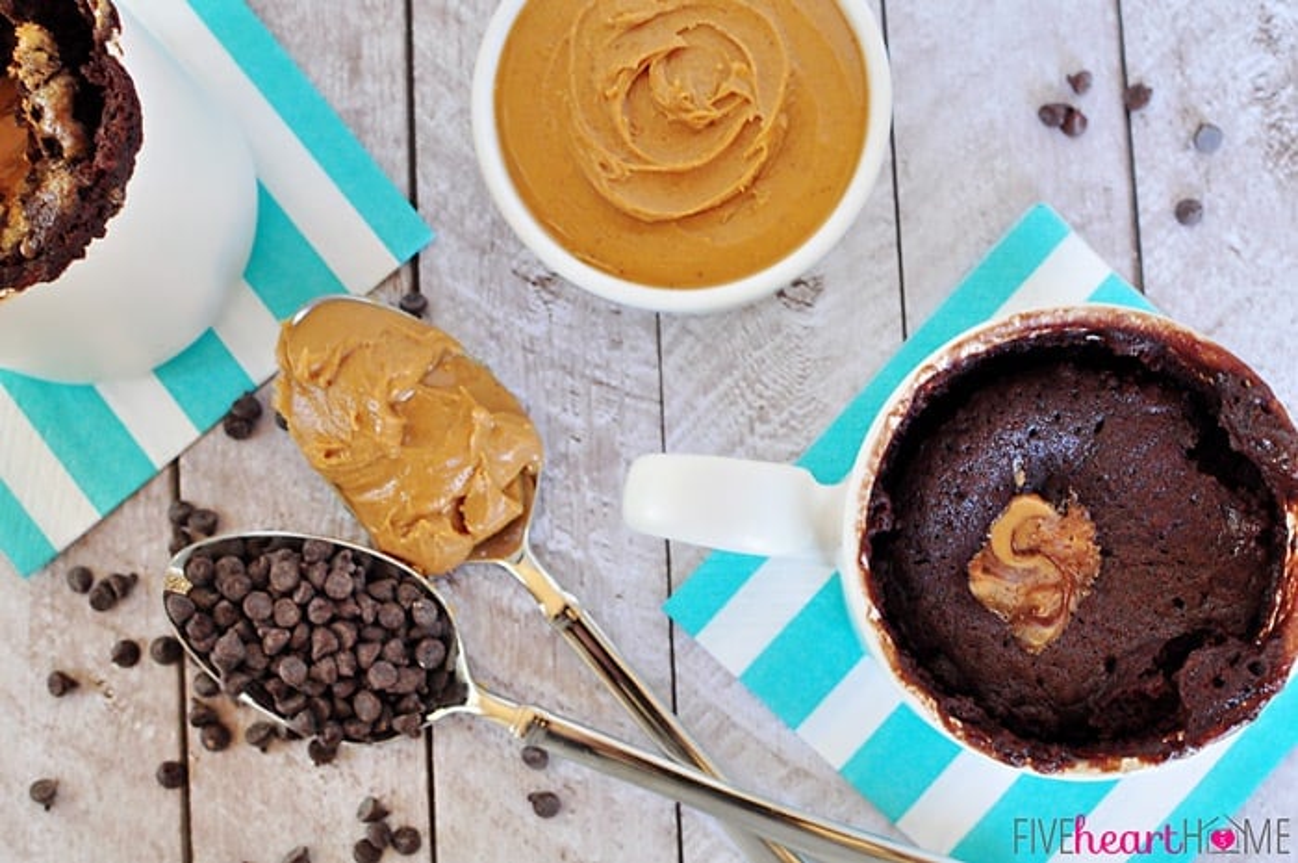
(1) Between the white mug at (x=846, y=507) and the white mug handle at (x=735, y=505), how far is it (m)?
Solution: Just about 0.021 m.
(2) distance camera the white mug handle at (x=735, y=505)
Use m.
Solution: 0.403 m.
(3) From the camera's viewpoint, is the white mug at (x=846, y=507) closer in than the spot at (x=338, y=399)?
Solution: Yes.
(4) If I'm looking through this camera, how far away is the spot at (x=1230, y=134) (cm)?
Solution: Roughly 49.4 cm.
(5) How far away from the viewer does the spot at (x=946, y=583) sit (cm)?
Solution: Somewhere near 41.2 cm.
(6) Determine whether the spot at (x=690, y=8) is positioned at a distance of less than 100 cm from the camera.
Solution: Yes.
